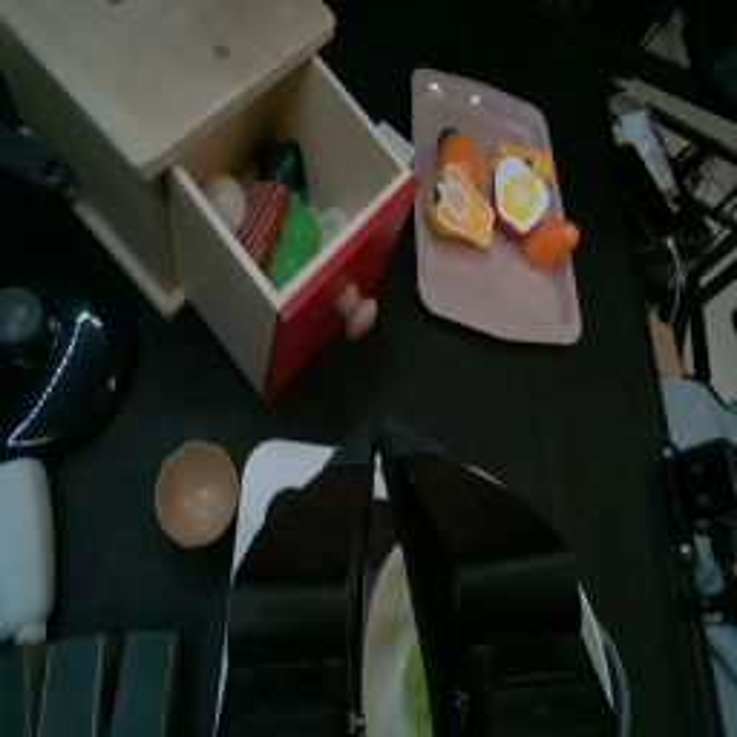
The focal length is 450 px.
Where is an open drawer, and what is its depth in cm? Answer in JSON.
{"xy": [283, 225], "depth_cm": 29.8}
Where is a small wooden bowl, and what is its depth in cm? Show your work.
Pixel: (197, 490)
Edges: (156, 484), (234, 504)
Apparent span = sqrt((234 - 156)^2 + (504 - 484)^2) = 81 px
Physical span: about 4.1 cm
Depth = focal length * physical span / apparent span = 450 * 4.1 / 81 = 22.8 cm
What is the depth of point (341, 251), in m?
0.238
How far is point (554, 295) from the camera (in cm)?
40.3
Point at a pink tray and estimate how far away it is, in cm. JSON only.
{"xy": [499, 292], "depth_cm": 38.6}
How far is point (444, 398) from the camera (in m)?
0.335
